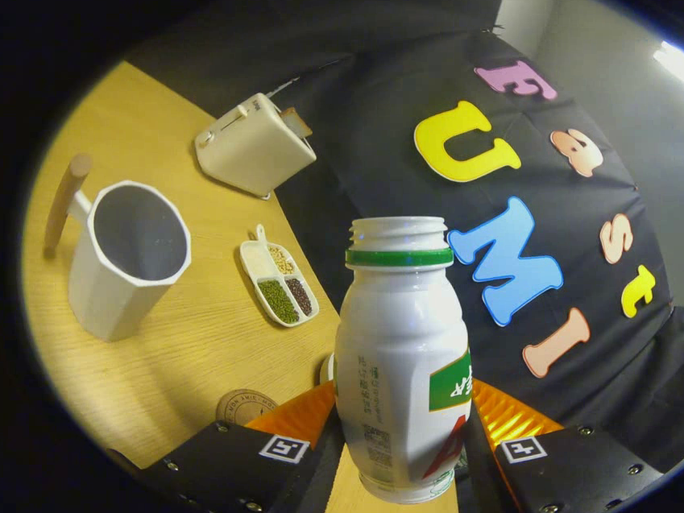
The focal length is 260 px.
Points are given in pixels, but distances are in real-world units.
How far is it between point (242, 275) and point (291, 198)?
484 millimetres

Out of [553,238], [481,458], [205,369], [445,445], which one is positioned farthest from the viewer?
[553,238]

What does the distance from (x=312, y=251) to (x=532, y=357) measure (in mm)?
781

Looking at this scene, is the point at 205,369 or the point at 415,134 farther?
the point at 415,134

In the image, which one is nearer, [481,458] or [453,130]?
[481,458]

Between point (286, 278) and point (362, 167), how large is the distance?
48.8 centimetres

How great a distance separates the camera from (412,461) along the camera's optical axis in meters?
0.076

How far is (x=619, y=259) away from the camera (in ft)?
1.783

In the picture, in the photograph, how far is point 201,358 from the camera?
0.722 feet

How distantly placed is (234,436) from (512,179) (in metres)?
0.894

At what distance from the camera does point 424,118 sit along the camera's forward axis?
747mm

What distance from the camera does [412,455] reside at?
76mm

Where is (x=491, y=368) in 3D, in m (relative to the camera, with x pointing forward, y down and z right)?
(0.629, 0.387, 0.431)

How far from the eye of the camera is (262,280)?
416 mm

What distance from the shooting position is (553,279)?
1.999 ft

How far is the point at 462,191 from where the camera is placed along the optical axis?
2.295ft

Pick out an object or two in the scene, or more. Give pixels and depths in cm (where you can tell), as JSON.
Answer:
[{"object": "small divided dish", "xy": [279, 284], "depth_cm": 45.2}, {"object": "counter", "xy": [209, 353], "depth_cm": 23.6}, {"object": "coaster", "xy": [246, 405], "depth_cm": 21.5}, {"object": "cup", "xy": [126, 269]}, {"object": "bottle", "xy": [403, 361], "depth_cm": 7.8}, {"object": "toaster", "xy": [256, 144], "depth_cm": 44.2}]

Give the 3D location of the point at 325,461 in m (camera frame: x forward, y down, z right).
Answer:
(0.068, 0.083, -0.013)
